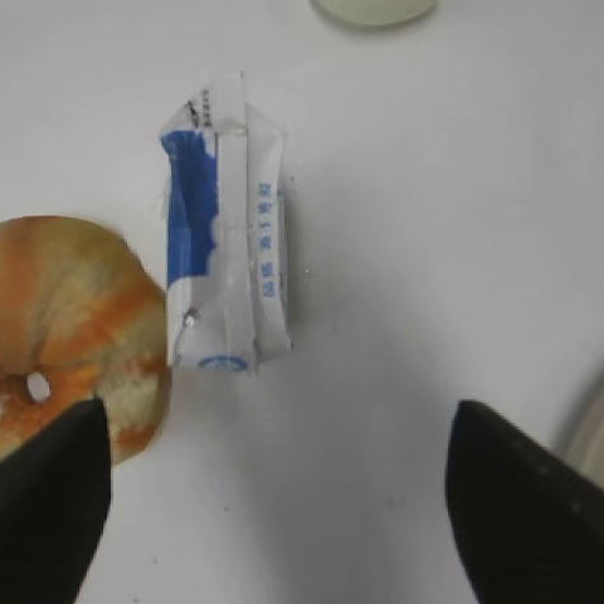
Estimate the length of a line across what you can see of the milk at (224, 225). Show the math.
Actual size ≈ 7.6 cm
Endpoints: (220, 80), (230, 371)
Apparent size = √((230 - 220)² + (371 - 80)²) = 291 px
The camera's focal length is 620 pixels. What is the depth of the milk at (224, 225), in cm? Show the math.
Distance = focal length · actual size / apparent size = 620 · 7.6 / 291 = 16.2 cm
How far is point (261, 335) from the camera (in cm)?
16.1
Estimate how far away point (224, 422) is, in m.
0.256
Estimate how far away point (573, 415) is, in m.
0.266
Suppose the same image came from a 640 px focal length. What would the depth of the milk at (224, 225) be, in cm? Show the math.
Distance = focal length · actual size / apparent size = 640 · 7.6 / 291 = 16.7 cm
